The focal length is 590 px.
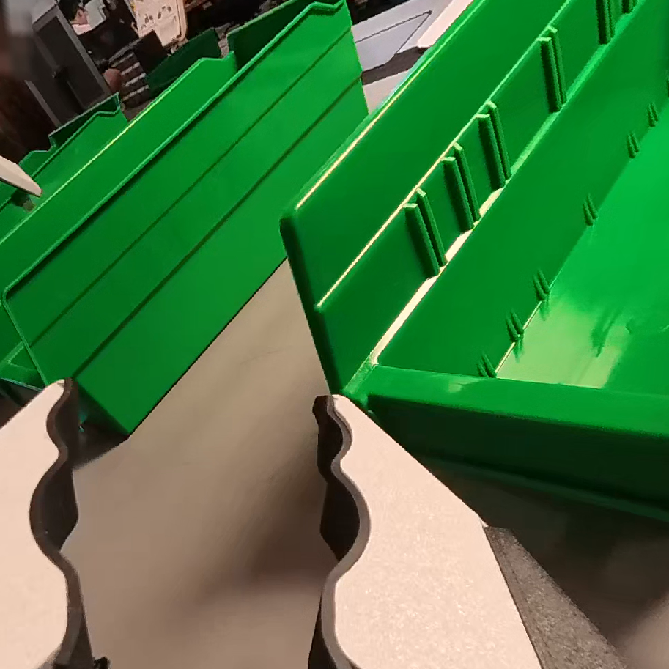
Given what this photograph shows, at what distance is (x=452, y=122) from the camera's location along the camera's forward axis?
0.689 feet

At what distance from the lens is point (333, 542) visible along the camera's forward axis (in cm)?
10.8

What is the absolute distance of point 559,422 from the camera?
0.137m

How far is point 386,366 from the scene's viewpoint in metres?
0.186

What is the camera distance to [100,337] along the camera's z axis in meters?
0.281

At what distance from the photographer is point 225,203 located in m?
0.338

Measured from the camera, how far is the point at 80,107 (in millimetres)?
2145
